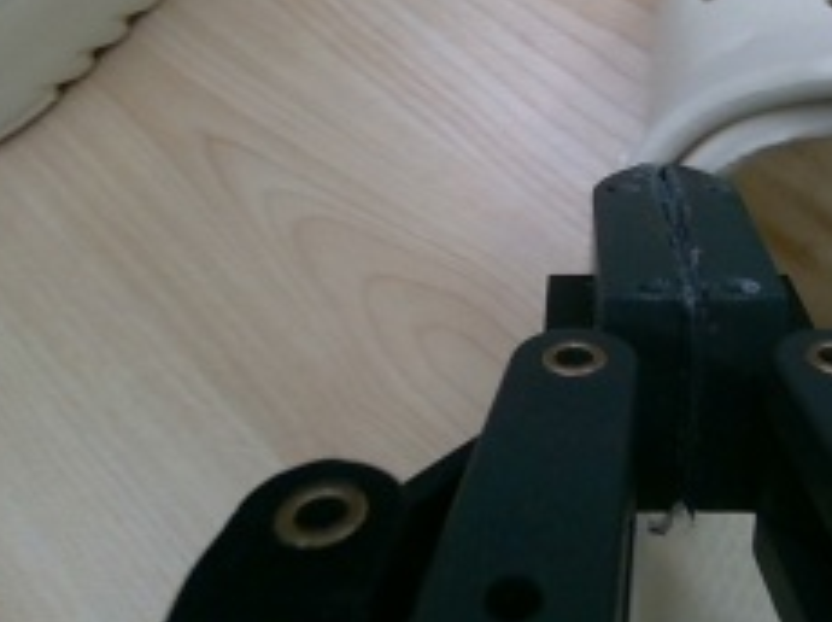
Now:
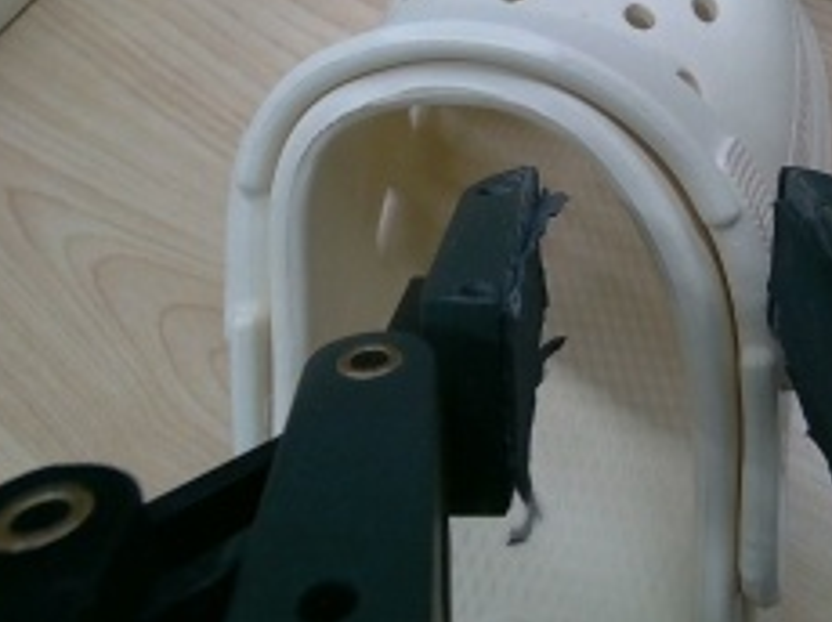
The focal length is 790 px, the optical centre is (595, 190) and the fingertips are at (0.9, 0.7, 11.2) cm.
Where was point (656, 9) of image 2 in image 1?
out of view
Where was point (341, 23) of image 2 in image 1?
out of view
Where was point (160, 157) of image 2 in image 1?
[361, 118]
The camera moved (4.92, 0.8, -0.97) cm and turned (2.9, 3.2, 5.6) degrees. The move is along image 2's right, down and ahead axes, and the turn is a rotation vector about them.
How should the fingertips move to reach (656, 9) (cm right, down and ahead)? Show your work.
Match in image 1: out of view, so can't triangulate
Estimated depth: about 13.9 cm
Right of the camera = (x - centre x) * depth / focal length = (656 - 595) * 13.9 / 790 = 1.1 cm
Down from the camera = (y - centre y) * depth / focal length = (9 - 190) * 13.9 / 790 = -3.2 cm
From the fingertips = (right, down, depth) - fingertips = (1.1, -3.2, 13.9) - (0.9, 0.7, 11.2) = (0.2, -3.9, 2.7) cm
Would closing now pinch that exact spot? no
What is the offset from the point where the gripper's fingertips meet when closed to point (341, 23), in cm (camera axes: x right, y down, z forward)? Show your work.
Match in image 1: out of view, so can't triangulate
Estimated depth: about 25.3 cm
Right of the camera = (x - centre x) * depth / focal length = (341 - 595) * 25.3 / 790 = -8.1 cm
Down from the camera = (y - centre y) * depth / focal length = (23 - 190) * 25.3 / 790 = -5.3 cm
From the fingertips = (right, down, depth) - fingertips = (-8.1, -5.3, 25.3) - (0.9, 0.7, 11.2) = (-9.0, -6.0, 14.1) cm
Would closing now pinch that exact spot? no
